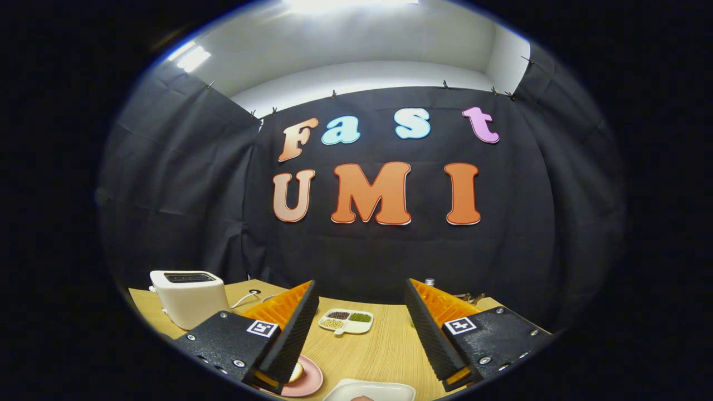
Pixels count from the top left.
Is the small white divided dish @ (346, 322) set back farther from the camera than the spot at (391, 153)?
no

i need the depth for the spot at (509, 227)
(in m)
about 0.631 m

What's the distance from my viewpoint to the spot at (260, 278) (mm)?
about 993 mm

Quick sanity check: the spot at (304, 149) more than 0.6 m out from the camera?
yes

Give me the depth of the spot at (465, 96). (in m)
about 0.806 m

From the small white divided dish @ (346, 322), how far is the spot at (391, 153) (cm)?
about 83.2 cm

